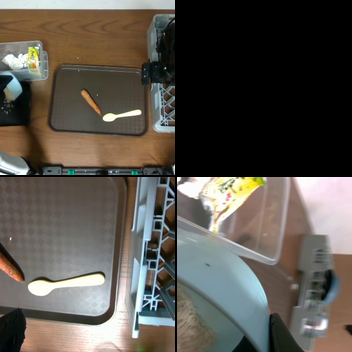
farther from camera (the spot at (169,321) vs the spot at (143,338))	the spot at (143,338)
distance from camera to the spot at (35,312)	35.6 cm
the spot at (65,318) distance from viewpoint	34.4 cm
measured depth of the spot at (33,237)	30.4 cm
